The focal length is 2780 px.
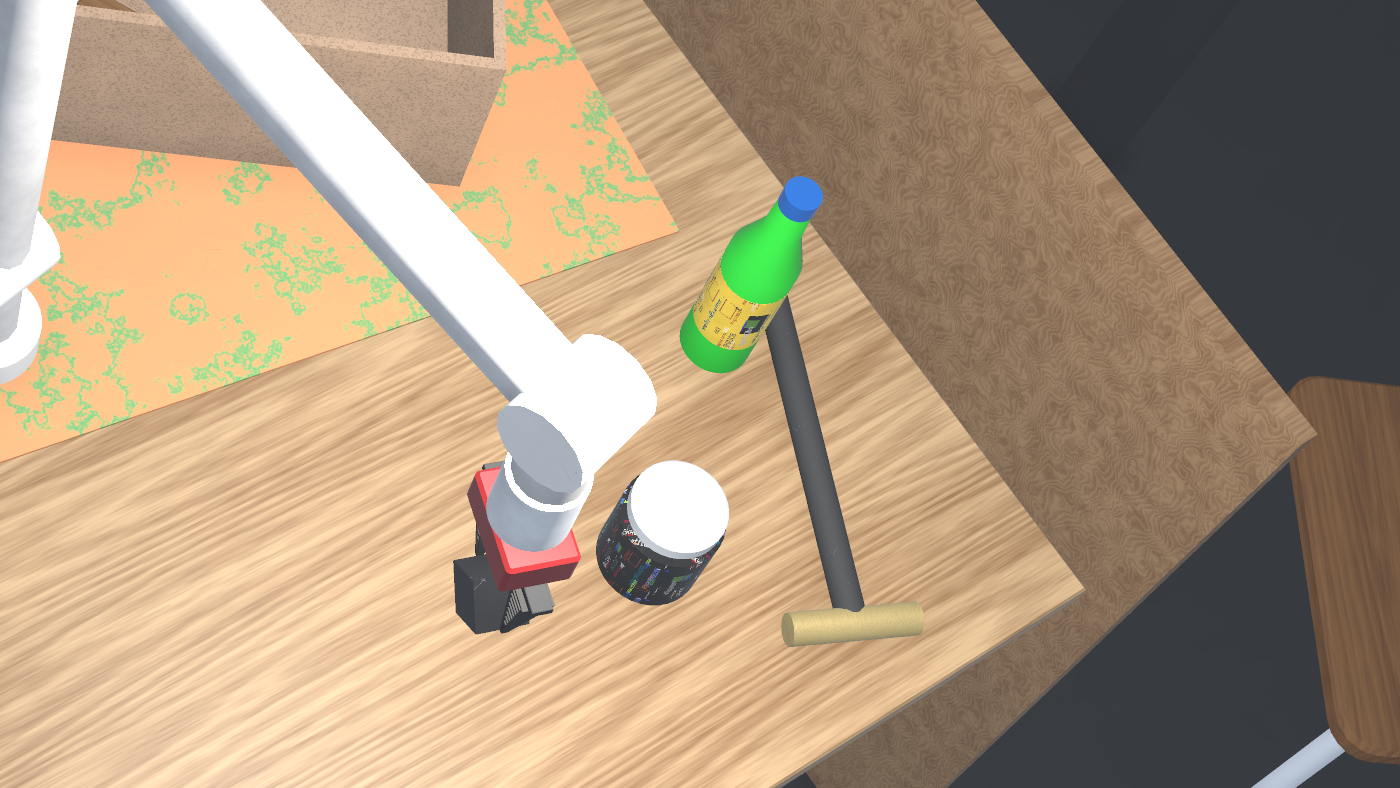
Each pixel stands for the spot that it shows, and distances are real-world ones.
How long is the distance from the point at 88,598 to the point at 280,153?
408 millimetres

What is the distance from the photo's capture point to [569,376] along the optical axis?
158.9cm

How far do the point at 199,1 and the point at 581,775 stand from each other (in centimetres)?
73.3

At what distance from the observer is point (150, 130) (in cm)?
217.2

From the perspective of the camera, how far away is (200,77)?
2112 mm

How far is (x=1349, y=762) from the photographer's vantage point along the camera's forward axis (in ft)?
11.003

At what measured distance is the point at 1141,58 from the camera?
11.527ft

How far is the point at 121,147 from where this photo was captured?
2.191m

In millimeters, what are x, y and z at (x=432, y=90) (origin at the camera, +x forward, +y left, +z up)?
(2142, 206, 234)

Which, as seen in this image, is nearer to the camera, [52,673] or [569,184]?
[52,673]

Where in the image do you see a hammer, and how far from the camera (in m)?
(826, 516), 2.194 m

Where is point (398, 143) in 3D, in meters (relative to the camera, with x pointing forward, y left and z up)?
(2.205, 0.239, 0.199)

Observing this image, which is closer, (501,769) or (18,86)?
(18,86)

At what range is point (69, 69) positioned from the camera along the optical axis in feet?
6.871

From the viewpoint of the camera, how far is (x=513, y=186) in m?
2.281

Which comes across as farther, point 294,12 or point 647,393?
point 294,12

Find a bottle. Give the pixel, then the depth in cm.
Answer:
(750, 282), 213.8 cm

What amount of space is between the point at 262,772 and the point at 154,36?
549 millimetres

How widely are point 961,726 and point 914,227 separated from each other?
22.86 inches
